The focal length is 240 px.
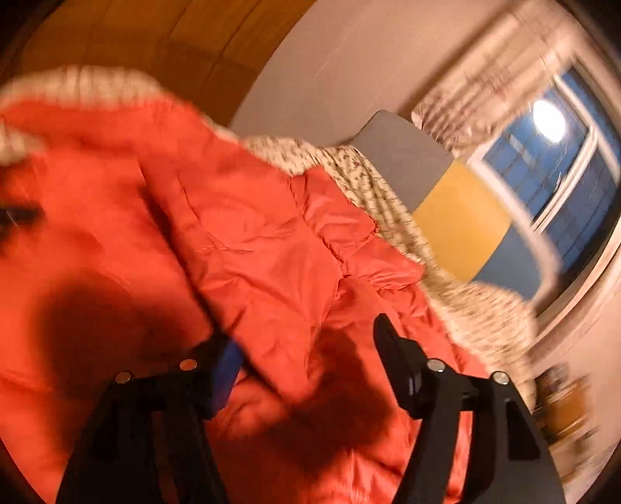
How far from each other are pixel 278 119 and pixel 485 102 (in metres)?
1.181

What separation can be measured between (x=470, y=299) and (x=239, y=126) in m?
1.693

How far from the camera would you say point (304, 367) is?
109 millimetres

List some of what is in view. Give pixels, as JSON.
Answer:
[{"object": "folded sleeve", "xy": [271, 279]}]

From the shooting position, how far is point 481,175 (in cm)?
98.3

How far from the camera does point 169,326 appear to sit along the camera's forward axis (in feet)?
0.314

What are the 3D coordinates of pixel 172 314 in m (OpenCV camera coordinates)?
(-0.066, 0.026, 0.099)

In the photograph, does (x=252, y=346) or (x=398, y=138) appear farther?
(x=398, y=138)

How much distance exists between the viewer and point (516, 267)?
0.762 m

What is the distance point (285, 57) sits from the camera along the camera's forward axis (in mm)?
1130

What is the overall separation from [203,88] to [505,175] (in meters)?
1.889

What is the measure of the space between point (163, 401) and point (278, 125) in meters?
1.544

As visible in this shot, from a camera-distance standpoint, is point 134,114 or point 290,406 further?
point 134,114

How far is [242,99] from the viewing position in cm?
135.7

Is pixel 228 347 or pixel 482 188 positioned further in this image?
pixel 482 188

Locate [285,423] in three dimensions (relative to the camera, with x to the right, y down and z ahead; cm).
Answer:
(-1.1, 7.2, 8.8)

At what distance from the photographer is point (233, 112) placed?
4.596 ft

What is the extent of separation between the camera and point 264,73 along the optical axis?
1.222m
